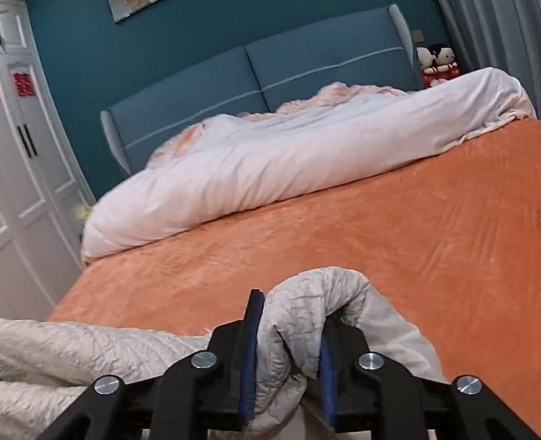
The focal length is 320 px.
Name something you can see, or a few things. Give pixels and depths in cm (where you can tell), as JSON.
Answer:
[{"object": "white duvet", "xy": [300, 157], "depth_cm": 91.8}, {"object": "blue headboard", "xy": [258, 83], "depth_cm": 175.8}, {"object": "jacket", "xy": [79, 357]}]

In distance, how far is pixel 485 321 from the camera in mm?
330

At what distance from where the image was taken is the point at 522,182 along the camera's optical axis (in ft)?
1.818

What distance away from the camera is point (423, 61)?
5.561 ft

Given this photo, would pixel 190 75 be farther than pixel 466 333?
Yes

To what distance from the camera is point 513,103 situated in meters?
0.873

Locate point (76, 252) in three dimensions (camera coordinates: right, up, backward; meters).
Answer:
(-1.269, -0.215, -1.829)

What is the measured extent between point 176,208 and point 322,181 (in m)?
0.478

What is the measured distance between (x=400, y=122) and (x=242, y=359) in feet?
3.078

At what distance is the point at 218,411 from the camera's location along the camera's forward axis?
66 mm

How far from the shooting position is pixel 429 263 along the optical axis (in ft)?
1.582

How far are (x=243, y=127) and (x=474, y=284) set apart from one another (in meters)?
1.208

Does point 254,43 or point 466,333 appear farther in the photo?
point 254,43

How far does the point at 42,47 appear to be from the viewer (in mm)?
1704

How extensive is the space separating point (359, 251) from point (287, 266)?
0.489 feet

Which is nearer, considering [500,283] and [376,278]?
[500,283]

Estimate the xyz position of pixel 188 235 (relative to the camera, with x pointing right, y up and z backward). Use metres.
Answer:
(-0.268, -0.050, -1.039)

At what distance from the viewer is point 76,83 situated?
183.1cm
